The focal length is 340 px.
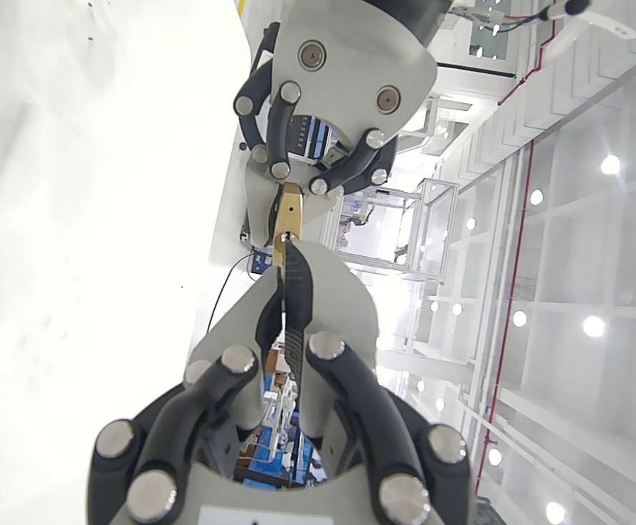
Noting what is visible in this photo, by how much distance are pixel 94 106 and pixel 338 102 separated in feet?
0.72

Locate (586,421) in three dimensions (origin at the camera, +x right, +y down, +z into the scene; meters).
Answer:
(2.999, 1.765, 3.979)

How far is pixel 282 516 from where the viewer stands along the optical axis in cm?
5.4

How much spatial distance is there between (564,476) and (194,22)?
5314mm

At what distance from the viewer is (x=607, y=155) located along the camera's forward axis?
4471 millimetres

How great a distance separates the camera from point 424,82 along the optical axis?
148mm

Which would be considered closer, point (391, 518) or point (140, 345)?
point (391, 518)

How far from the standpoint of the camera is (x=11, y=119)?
0.588ft

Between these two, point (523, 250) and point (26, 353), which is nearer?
point (26, 353)

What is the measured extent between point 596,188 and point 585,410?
268.2cm

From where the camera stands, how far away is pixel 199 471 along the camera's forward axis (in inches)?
2.40

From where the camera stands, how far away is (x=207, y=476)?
60 mm

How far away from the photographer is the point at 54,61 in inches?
7.95

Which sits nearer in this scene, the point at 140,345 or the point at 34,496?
the point at 34,496

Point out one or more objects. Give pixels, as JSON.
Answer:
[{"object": "key", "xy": [287, 232]}]

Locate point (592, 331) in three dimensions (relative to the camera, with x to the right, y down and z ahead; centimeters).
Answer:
(318.0, 79.7, 420.2)

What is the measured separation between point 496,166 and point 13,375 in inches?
291.38

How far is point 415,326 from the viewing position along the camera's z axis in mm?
6992
